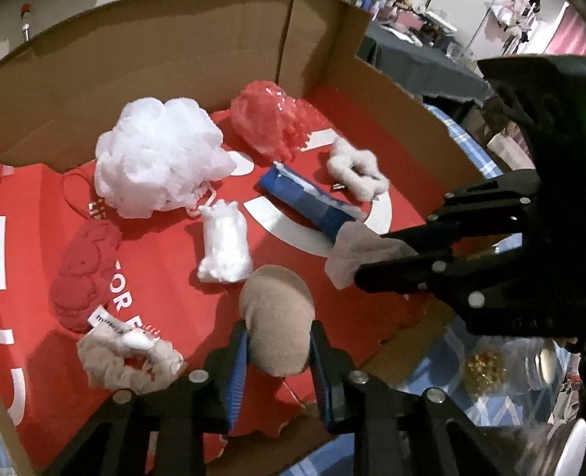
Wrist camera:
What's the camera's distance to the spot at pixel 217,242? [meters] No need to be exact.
Around 0.14 m.
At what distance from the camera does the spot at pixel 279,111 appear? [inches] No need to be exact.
Around 7 in.
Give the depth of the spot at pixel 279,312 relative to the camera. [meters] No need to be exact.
Around 0.11 m.
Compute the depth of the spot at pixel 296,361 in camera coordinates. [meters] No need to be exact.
Around 0.09 m.
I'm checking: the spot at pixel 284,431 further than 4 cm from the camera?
Yes.
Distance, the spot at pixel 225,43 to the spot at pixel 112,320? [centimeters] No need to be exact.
Around 23 cm.
